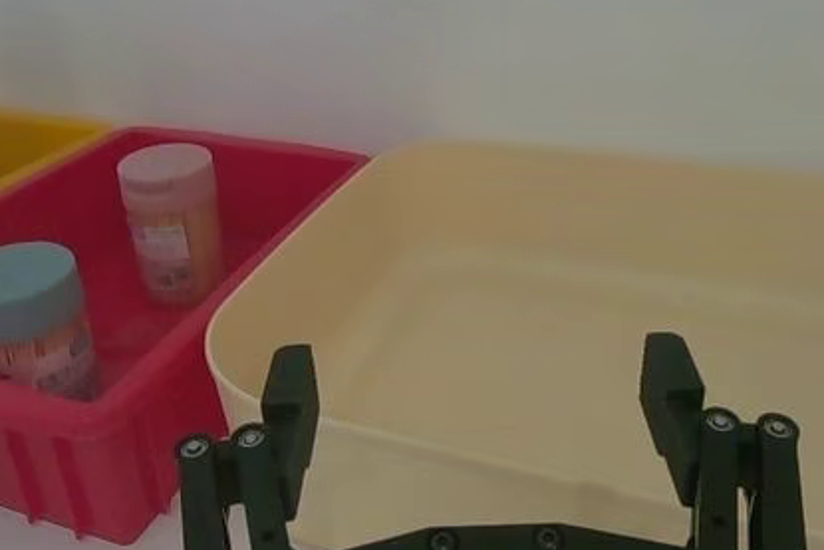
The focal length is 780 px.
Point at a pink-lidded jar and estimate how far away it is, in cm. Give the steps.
Location: (163, 179)
Opposite edges: (131, 231), (217, 217)
Apparent size = sqrt((217 - 131)**2 + (231 - 217)**2) = 87 px
Physical size ~ 4.5 cm
Depth = focal length * physical size / apparent size = 780 * 4.5 / 87 = 40.3 cm
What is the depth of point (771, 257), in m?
0.439
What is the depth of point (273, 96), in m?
0.500
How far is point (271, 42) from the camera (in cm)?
48.3
